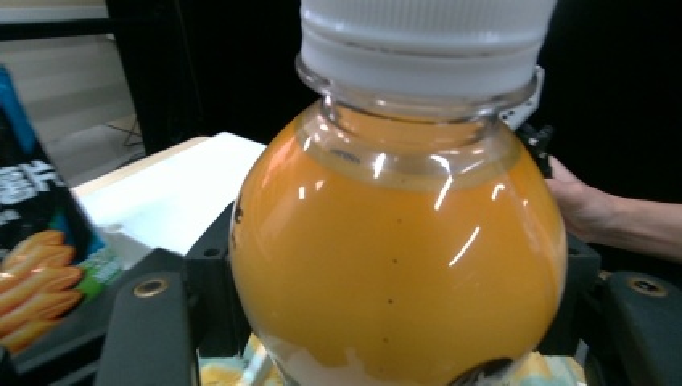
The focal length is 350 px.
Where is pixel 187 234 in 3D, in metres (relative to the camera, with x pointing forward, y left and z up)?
(0.384, 0.170, -0.045)

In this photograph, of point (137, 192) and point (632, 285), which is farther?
point (137, 192)

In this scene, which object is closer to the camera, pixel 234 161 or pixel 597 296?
pixel 597 296

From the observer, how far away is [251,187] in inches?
2.75

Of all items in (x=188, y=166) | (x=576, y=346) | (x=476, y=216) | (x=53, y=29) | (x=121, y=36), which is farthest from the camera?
(x=121, y=36)

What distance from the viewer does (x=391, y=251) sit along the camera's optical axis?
0.055 meters

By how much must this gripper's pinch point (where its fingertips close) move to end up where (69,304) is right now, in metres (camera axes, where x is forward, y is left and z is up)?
(0.124, 0.196, -0.069)

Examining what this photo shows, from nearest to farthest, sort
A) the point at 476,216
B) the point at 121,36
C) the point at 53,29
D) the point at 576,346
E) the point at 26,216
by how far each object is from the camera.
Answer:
the point at 476,216
the point at 576,346
the point at 26,216
the point at 53,29
the point at 121,36

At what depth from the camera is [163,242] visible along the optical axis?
0.368 meters

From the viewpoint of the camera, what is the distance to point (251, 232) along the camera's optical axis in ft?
0.216

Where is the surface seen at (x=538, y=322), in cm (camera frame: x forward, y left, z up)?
(6.1, -3.5, -2.3)

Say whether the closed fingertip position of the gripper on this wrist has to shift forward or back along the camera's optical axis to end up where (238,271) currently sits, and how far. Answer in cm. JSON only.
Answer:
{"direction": "back", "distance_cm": 4.5}

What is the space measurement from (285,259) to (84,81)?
5.878ft

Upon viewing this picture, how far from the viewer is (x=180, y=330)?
57 millimetres

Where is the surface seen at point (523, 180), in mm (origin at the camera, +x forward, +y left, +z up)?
(62, -32, 2)

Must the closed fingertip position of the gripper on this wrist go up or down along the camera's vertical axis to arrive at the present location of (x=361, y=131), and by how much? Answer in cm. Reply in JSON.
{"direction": "up", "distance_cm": 1.8}

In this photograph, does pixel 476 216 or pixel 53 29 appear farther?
pixel 53 29

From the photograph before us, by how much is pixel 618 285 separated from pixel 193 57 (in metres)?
1.496

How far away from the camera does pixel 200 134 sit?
1472 mm

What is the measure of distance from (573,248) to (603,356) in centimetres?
2.1

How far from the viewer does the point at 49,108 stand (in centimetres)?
134.1

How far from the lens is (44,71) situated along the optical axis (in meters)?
1.290

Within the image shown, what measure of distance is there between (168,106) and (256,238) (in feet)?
5.056

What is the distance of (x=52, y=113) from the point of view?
1.359 metres

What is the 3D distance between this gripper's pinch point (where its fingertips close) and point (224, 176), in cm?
42.0

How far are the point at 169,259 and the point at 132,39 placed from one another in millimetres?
1180

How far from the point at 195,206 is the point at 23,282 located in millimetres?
214
